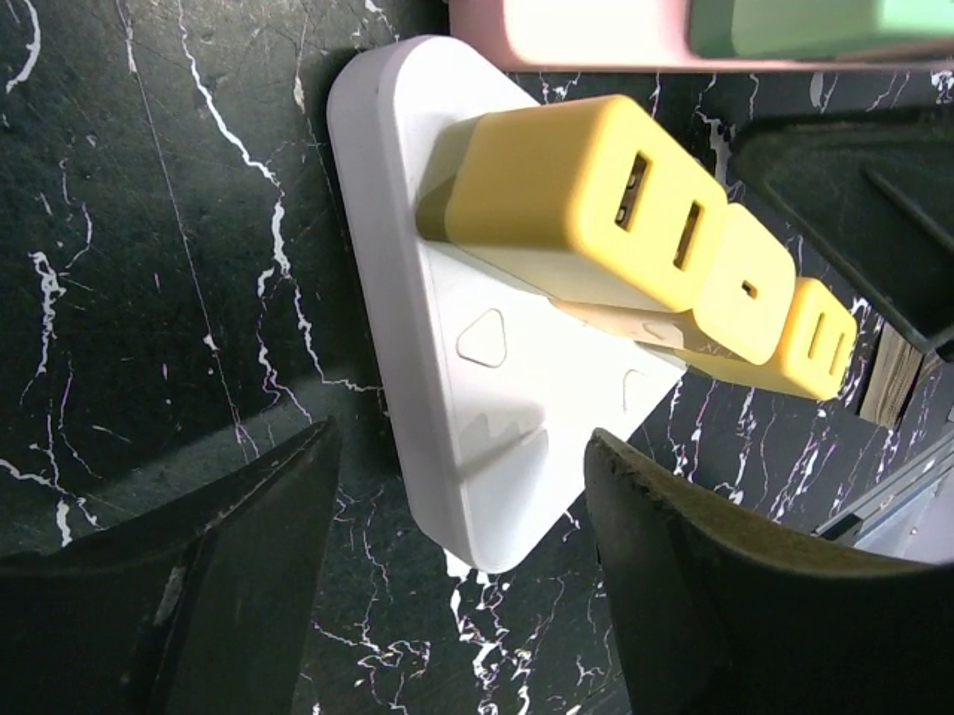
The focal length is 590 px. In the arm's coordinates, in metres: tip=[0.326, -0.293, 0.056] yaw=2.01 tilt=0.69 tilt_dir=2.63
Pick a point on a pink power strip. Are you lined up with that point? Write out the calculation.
Pink power strip: at (598, 36)
Going straight down, the gripper lands at: (459, 435)
Offset right in the image: about 0.044 m
Offset up in the image: about 0.090 m
Image right, in the arm's axes = (cos(yaw), sin(yaw)) = (cos(2.01), sin(2.01)) = (-0.425, 0.905)
Image up, in the arm's axes = (-sin(yaw), cos(yaw)) = (-0.905, -0.425)
Move = offset right * image right + offset up * image up = 0.044 * (-0.425, 0.905) + 0.090 * (-0.905, -0.425) = (-0.100, 0.002) m
New position = tip + move = (0.326, -0.293) + (-0.100, 0.002) = (0.226, -0.291) m
Distance to move = sqrt((-0.100)^2 + 0.002^2) = 0.100 m
Lined up (within 0.02 m)? 0.100 >= 0.02, so no
